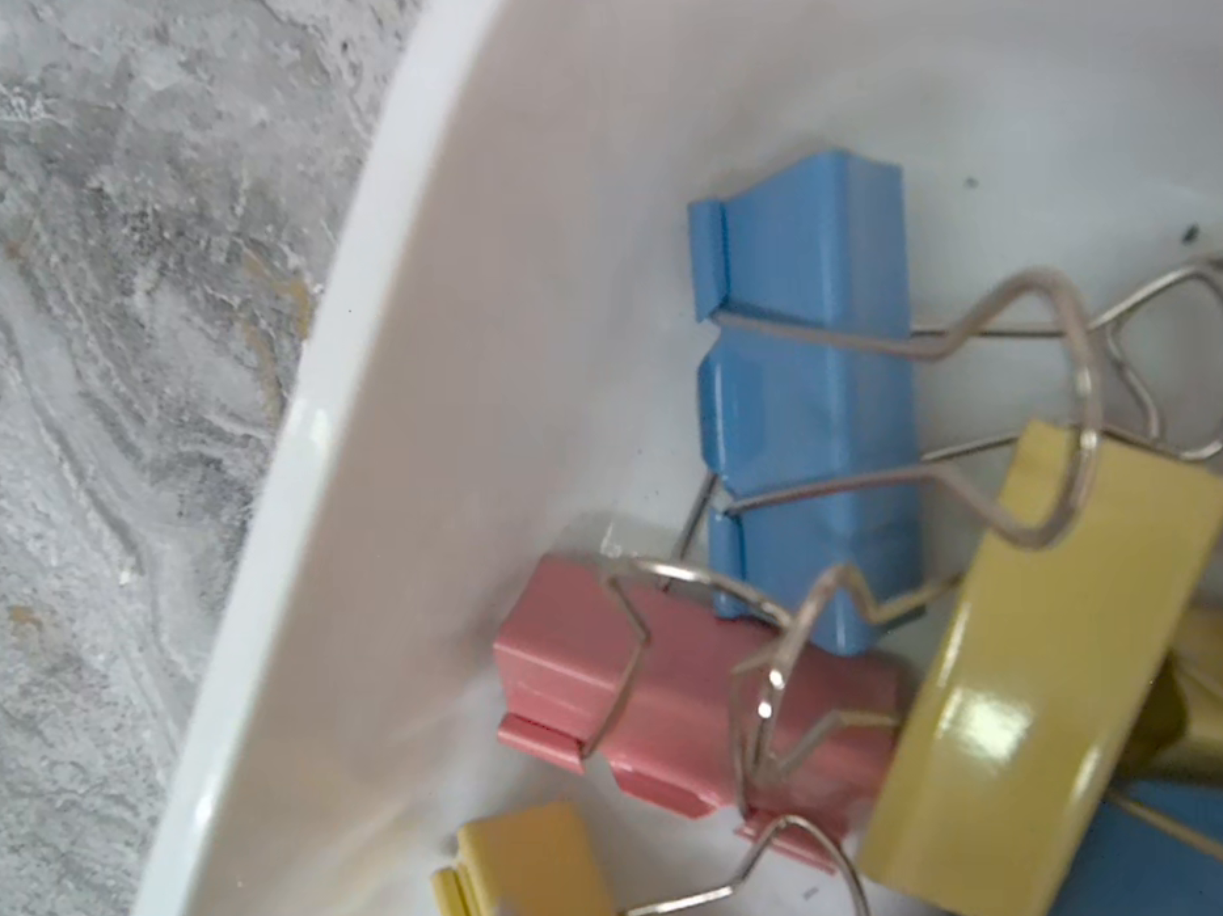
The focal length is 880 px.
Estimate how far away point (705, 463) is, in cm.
12.4
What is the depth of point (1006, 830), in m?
0.091
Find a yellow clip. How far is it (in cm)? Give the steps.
Position in the image: (1017, 727)
Edges: (937, 905), (1139, 450)
Size in the image = sqrt((1139 - 937)**2 + (905 - 450)**2) = 498 px
Physical size ~ 4.8 cm
Depth = focal length * physical size / size in the image = 880 * 4.8 / 498 = 8.5 cm
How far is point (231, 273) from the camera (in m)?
0.149
